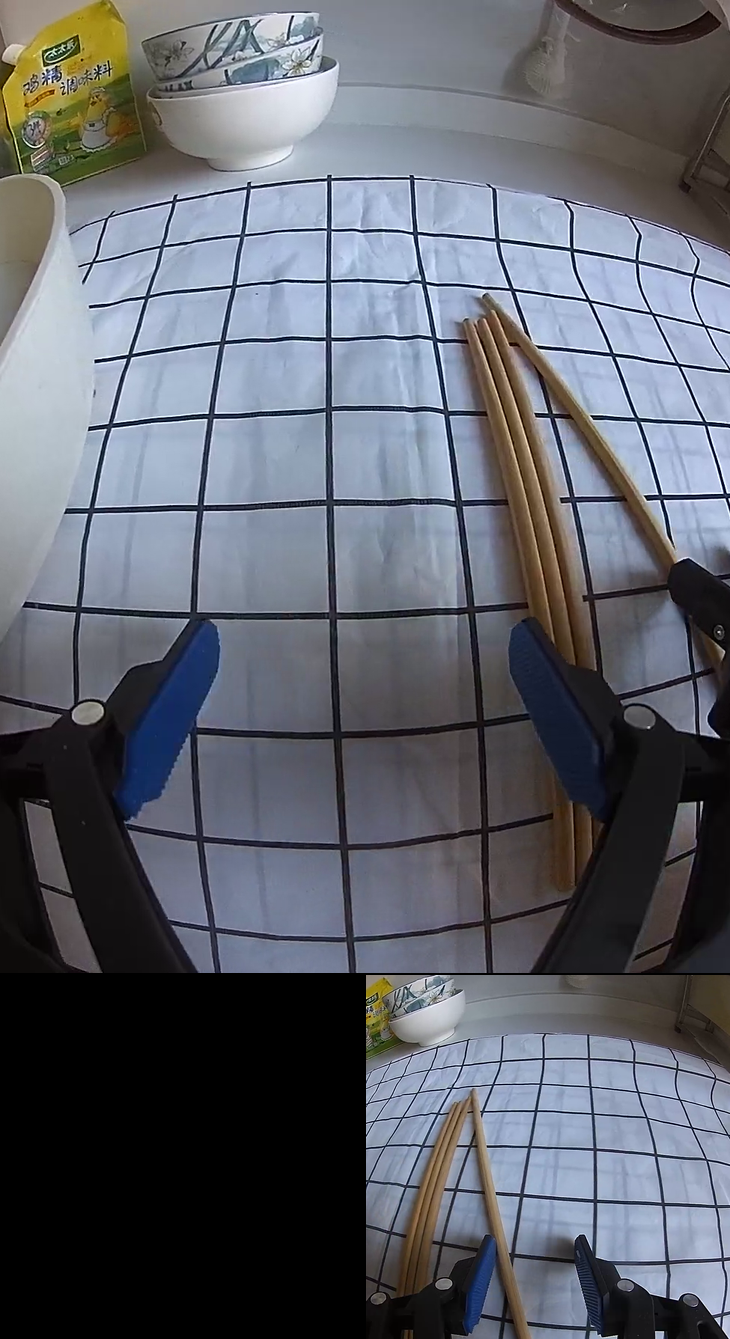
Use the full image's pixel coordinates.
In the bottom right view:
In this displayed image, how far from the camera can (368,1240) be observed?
0.121 metres

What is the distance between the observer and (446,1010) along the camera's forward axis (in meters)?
0.258

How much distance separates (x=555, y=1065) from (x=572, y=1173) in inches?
5.09

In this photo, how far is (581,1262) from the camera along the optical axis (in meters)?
0.097

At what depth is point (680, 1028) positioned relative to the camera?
1.046 feet

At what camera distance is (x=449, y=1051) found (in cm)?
24.2

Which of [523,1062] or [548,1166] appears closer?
[548,1166]

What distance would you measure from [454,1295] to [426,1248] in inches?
2.69

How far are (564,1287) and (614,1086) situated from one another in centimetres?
18.0

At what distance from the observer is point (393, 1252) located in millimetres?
117

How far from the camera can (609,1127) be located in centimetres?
17.3

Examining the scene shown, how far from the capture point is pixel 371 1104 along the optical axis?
22.4cm

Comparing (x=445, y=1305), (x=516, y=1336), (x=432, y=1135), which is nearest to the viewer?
(x=445, y=1305)

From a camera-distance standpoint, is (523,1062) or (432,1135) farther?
(523,1062)

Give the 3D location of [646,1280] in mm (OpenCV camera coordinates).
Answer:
(58, 68, 105)

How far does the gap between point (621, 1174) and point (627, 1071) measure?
0.124 metres

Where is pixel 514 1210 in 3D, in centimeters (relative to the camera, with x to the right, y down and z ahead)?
(-2.1, 3.3, 13.5)
